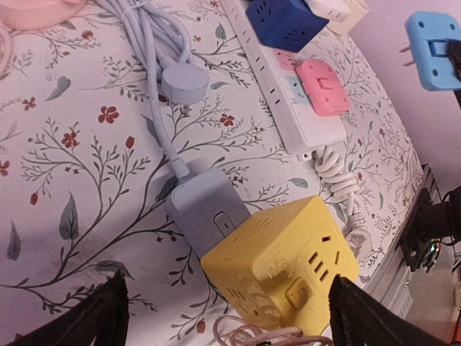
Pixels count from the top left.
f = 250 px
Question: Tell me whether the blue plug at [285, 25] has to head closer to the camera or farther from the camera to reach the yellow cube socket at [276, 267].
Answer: Closer

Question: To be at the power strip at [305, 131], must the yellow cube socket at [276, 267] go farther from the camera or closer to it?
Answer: Farther

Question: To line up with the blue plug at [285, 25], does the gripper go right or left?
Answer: Right

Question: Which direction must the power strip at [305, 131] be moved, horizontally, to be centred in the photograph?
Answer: Left

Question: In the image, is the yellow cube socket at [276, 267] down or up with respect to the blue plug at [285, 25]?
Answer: Down

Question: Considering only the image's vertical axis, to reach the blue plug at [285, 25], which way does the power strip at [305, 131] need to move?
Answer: Up

